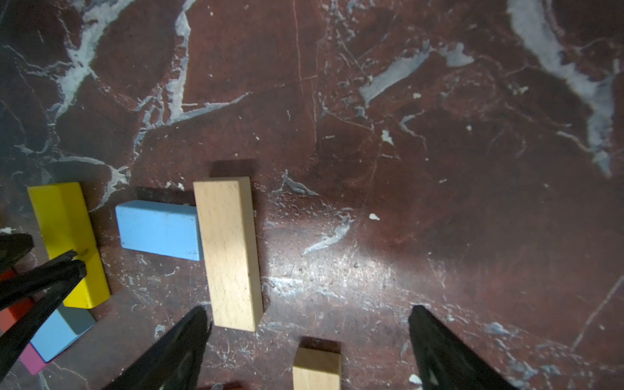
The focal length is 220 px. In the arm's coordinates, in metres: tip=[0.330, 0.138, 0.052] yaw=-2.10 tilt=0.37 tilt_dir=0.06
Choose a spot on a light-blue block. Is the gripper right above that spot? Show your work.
Light-blue block: at (159, 228)
Going straight down, the gripper lands at: (322, 269)
Offset right in the image ≈ -0.101 m
Offset up in the image ≈ 0.022 m
Image right, in the arm's axes = (cos(yaw), sin(yaw)) = (cos(-2.10), sin(-2.10)) = (-0.505, -0.863)
Image up, in the arm's axes = (-sin(yaw), cos(yaw)) = (0.863, -0.505)
Move = offset right × image right + offset up × image up = -0.101 × (-0.505, -0.863) + 0.022 × (0.863, -0.505) = (0.070, 0.076) m
New position = tip + move = (0.330, 0.138) + (0.070, 0.076) = (0.400, 0.214) m
Distance to move = √(0.070² + 0.076²) = 0.103 m
Lined up (within 0.02 m)? 0.103 ≥ 0.02, so no
